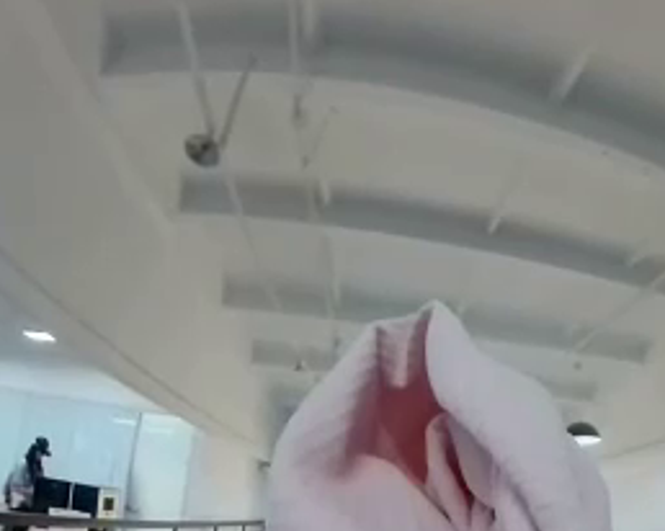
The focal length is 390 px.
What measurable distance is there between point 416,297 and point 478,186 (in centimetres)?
183.1

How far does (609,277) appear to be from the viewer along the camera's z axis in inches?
123.93

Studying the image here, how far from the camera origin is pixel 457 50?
2.23 m

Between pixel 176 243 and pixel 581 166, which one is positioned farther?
pixel 176 243

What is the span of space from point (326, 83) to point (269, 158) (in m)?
1.11

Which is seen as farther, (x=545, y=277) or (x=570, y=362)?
(x=570, y=362)

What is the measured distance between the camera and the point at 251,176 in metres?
3.64

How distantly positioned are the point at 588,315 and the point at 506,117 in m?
3.00

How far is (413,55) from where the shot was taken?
2344 millimetres

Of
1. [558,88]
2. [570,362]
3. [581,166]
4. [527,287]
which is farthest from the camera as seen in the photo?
[570,362]

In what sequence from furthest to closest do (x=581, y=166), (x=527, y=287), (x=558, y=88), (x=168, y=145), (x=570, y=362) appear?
1. (x=570, y=362)
2. (x=527, y=287)
3. (x=168, y=145)
4. (x=581, y=166)
5. (x=558, y=88)

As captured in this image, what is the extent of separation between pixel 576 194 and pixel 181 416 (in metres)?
4.67

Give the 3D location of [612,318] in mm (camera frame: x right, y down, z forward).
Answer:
(2956, 417, 3472)

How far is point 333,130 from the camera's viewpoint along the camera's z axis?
3.04 m

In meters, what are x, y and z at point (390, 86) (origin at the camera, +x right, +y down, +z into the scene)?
(0.273, -1.033, 2.302)

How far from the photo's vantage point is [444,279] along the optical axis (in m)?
4.15

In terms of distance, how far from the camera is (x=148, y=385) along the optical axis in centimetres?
375.9

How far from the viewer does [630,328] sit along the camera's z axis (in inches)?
151.40

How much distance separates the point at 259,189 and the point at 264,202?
131mm

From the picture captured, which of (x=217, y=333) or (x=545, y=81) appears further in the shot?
(x=217, y=333)

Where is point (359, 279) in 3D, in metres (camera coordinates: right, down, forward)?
(0.295, 0.153, 4.542)

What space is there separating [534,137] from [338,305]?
3057mm

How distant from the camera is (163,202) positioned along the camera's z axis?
3.63 metres
